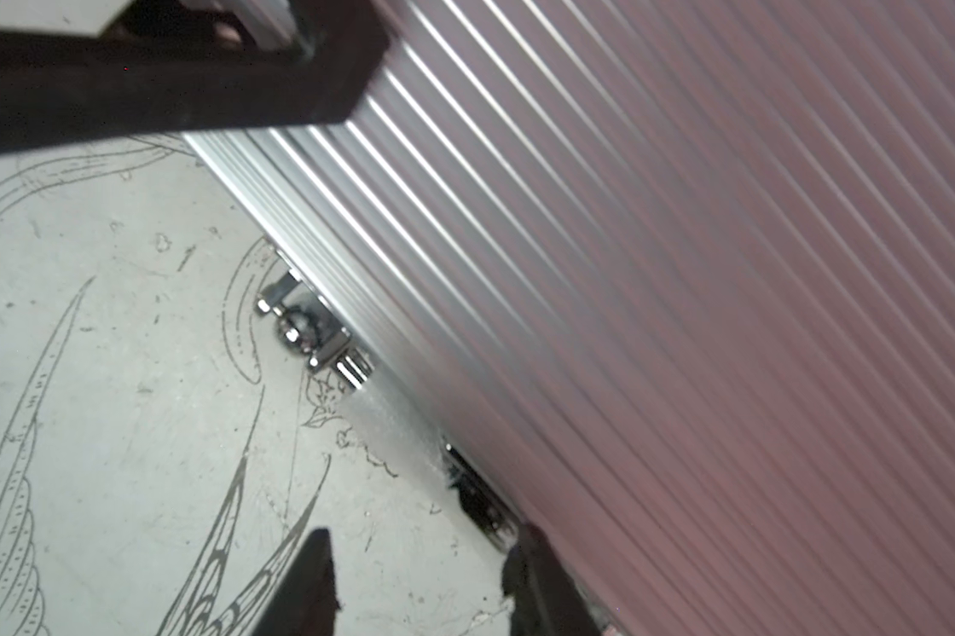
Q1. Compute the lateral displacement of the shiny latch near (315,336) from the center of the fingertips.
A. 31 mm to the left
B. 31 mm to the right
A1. A. 31 mm to the left

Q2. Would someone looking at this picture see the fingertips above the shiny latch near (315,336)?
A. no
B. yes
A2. A. no

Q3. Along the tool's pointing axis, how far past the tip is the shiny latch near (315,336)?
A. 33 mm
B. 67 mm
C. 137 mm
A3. B. 67 mm

